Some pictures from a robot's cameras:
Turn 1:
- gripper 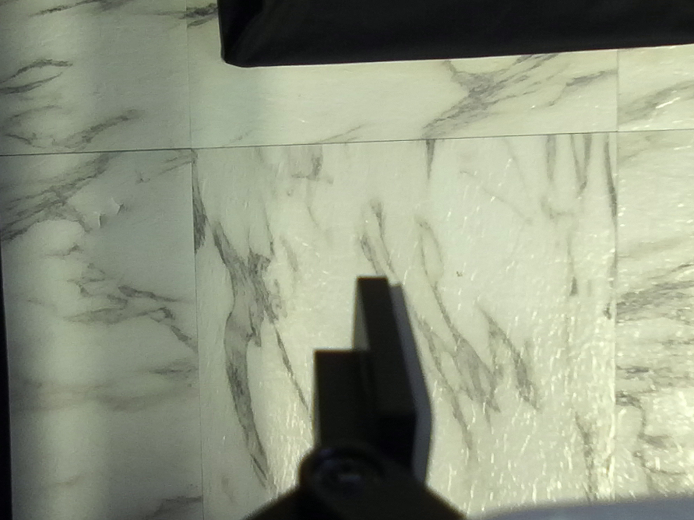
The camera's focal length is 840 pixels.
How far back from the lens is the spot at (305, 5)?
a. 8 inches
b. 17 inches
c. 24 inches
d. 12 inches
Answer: c.
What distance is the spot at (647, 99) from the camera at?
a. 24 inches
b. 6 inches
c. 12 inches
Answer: a.
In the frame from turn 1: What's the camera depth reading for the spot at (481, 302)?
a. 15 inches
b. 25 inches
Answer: b.
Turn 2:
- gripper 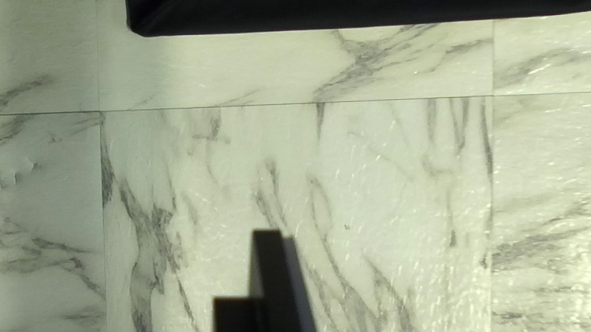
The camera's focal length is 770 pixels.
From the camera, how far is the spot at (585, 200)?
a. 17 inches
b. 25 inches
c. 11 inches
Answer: b.
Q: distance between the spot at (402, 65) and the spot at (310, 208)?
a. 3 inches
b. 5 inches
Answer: b.
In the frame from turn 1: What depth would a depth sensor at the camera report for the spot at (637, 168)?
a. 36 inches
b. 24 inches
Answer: b.
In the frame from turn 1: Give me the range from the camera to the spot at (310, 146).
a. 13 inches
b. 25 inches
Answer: b.
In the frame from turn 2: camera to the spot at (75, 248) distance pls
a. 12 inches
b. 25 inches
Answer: b.
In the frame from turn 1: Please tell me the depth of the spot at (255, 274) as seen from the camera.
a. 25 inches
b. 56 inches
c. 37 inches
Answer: a.
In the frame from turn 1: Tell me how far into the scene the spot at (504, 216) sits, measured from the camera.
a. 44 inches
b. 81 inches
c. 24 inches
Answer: c.
